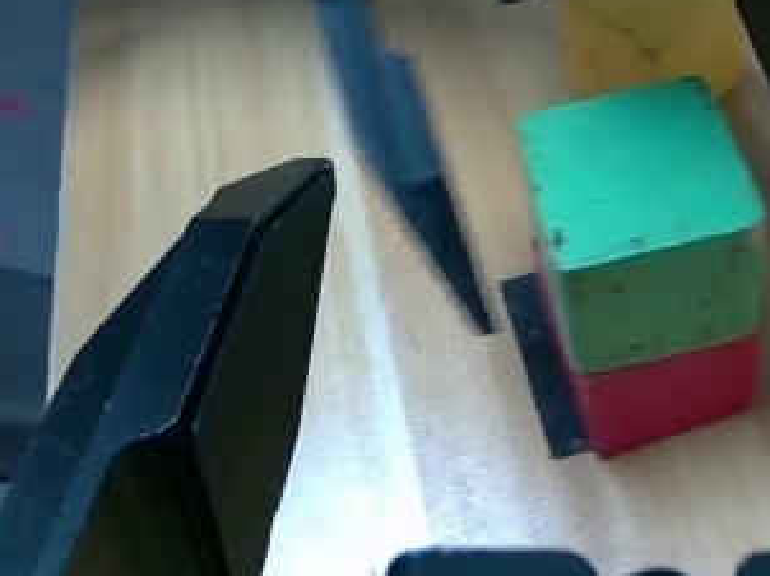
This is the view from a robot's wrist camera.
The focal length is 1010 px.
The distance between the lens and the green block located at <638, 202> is nineteen centimetres.
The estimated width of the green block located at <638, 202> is four centimetres.
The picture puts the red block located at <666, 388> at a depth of twenty-two centimetres.
